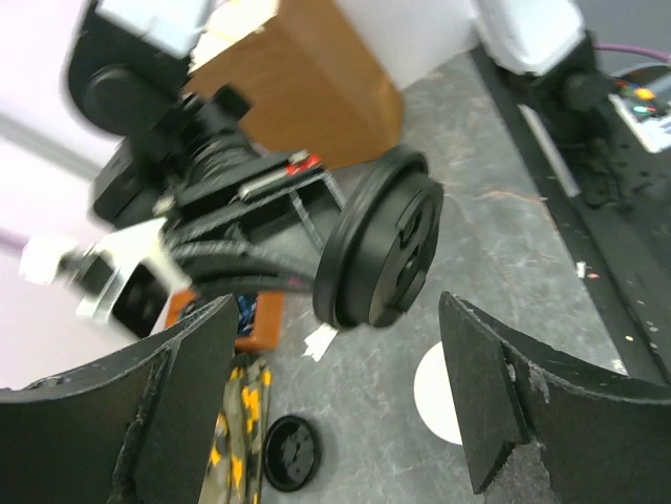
**Side of the round black plastic lid at 291,448 with respect to the end effector: left or right?
[a] right
[b] left**
b

**What distance along the pointing axis separates the jaws from the round black plastic lid at 291,448?
[a] 0.5 inches
[b] 0.8 inches
[c] 2.4 inches
[d] 1.4 inches**
c

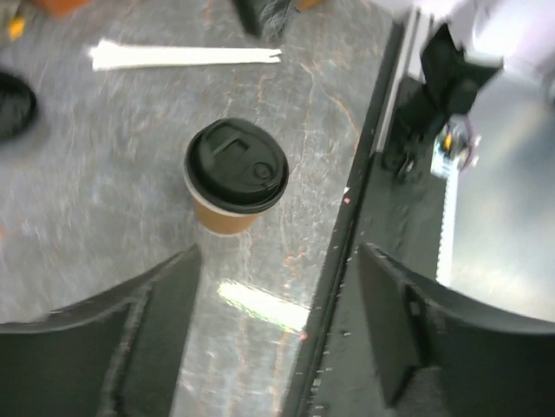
**Side of the black lid at 238,168 with respect to the end effector: left or right?
[a] left
[b] right**
a

**What distance along the pointing axis separates the jaws from the black lid at 238,168?
[a] 1.2 inches
[b] 4.6 inches
[c] 0.6 inches
[d] 2.4 inches**
b

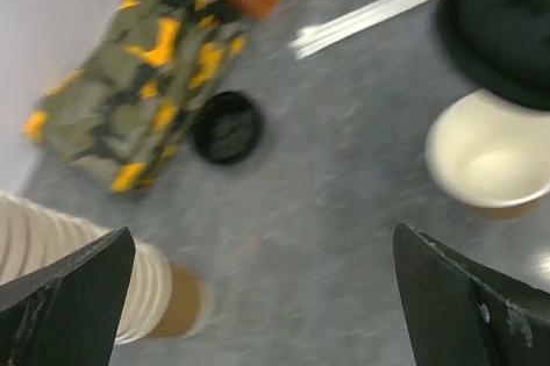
**Side of the cup at 499,156 with respect to the end effector: left or right?
[a] left
[b] right**
b

**What distance along the pointing axis separates the jaws from the cup at 499,156?
[a] 1.6 inches
[b] 5.8 inches
[c] 10.9 inches
[d] 3.1 inches**
b

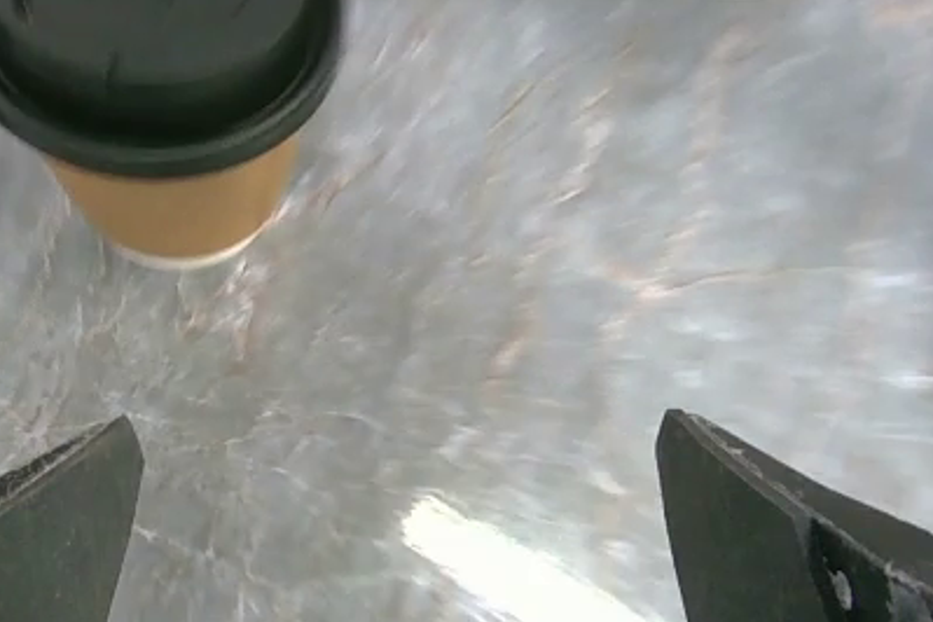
**Side of the black lid at 146,17 with respect to the end effector: left or right?
[a] left
[b] right**
a

**What distance along the pointing axis separates the jaws from the black lid at 146,17?
[a] 7.0 inches
[b] 13.7 inches
[c] 3.6 inches
[d] 26.7 inches**
c

